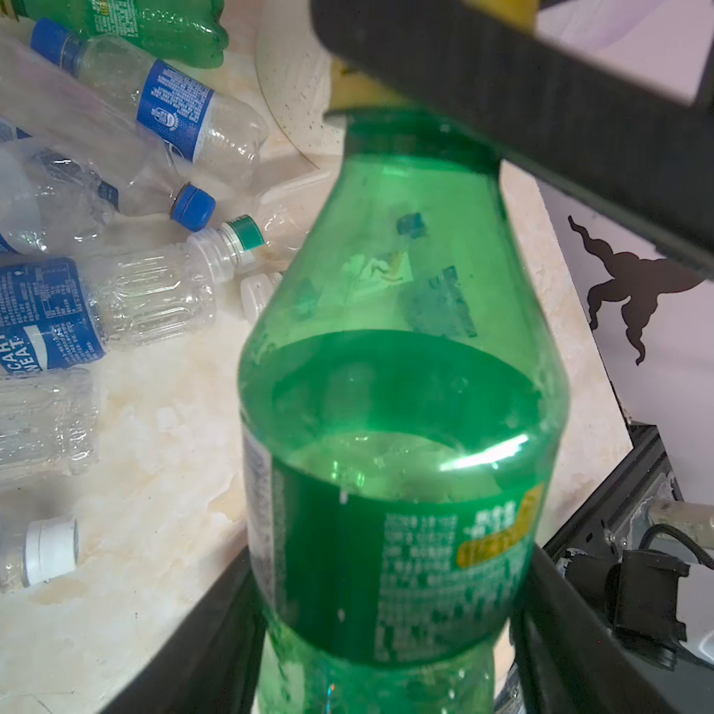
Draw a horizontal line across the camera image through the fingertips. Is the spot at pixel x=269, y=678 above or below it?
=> below
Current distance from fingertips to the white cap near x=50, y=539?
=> around 0.233m
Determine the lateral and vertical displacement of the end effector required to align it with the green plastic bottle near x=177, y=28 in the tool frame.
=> left by 0.161m and up by 0.153m
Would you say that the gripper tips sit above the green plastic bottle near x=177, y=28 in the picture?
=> no
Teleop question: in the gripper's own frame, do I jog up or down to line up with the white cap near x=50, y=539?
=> down
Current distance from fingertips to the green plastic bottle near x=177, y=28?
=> around 0.398m
